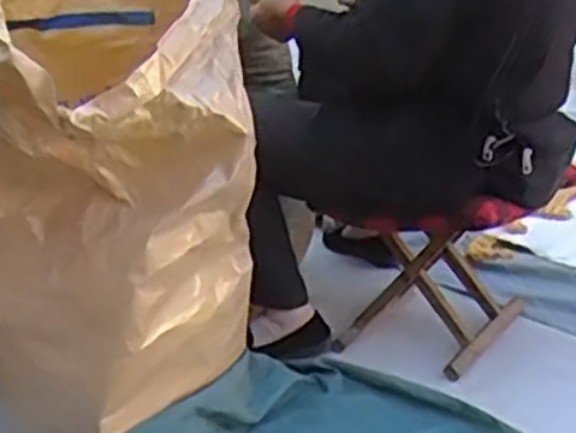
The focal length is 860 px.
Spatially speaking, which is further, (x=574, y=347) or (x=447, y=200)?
(x=574, y=347)

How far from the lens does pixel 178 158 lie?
113.0cm

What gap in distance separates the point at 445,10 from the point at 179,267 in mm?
543

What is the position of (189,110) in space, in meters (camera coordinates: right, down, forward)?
(-0.122, -0.131, 1.059)

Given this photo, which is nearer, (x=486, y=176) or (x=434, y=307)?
(x=486, y=176)

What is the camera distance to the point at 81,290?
113.3cm

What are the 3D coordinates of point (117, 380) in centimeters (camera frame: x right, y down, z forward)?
(-23.2, 22.3, 115.7)

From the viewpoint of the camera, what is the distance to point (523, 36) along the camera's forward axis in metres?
1.321

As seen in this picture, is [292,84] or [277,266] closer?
[277,266]

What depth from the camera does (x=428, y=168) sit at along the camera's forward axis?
1.353 m

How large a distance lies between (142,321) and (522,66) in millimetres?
693

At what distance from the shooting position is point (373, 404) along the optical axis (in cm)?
140.7

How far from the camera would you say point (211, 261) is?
1282 millimetres

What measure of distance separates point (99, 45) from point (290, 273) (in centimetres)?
54.5

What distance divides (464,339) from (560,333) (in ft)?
0.740

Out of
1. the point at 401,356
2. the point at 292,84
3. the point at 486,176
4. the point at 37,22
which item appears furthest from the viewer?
the point at 292,84

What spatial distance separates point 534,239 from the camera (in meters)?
2.051

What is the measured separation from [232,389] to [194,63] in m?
0.534

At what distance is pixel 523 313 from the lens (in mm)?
1740

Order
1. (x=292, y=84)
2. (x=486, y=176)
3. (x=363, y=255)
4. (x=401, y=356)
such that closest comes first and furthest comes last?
(x=486, y=176) < (x=401, y=356) < (x=292, y=84) < (x=363, y=255)

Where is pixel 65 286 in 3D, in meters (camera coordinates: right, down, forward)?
(-0.298, 0.094, 1.138)

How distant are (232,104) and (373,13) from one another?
0.944 feet

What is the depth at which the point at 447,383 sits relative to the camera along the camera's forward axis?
57.74 inches
